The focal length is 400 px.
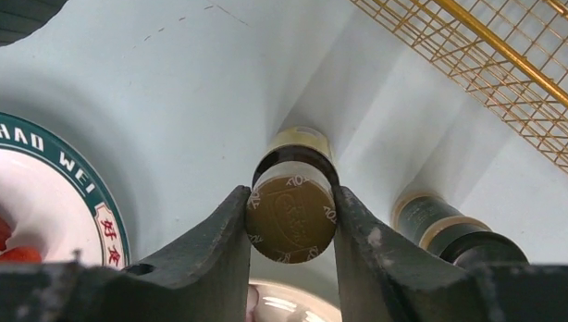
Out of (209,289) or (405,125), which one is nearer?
(209,289)

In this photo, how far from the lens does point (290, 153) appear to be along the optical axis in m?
0.148

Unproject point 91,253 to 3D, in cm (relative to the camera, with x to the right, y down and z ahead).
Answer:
(-13.1, 6.3, 27.6)

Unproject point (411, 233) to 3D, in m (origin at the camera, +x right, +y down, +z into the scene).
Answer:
(0.072, 0.041, 0.225)

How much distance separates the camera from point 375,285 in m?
0.074

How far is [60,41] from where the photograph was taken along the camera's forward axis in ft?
0.878

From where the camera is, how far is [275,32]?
0.260 m

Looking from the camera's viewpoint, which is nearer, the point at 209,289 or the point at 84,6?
the point at 209,289

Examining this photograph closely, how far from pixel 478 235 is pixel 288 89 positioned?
5.82 inches

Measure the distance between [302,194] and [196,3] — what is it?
0.192 metres

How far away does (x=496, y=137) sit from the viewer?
26.0 centimetres

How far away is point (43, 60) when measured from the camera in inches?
10.63

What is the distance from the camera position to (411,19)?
25.4cm

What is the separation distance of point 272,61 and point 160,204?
0.124 metres

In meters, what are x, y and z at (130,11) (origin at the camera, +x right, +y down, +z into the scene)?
(-0.101, -0.099, 0.263)

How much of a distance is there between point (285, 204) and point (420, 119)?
0.173 m

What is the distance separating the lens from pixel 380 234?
0.096 m

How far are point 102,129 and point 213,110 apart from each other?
0.255ft

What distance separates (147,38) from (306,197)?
19.8cm

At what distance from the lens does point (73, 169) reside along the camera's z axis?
0.262 meters

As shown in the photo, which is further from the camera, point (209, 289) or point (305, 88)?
point (305, 88)
